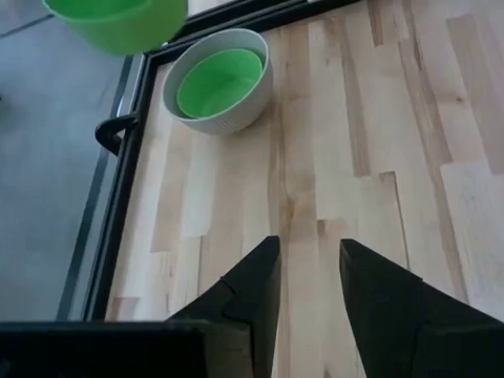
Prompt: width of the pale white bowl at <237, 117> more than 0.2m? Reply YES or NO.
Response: NO

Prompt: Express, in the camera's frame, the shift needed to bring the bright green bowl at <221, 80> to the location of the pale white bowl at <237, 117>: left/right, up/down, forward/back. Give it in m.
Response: 0.034m right / 0.070m down / 0.080m back

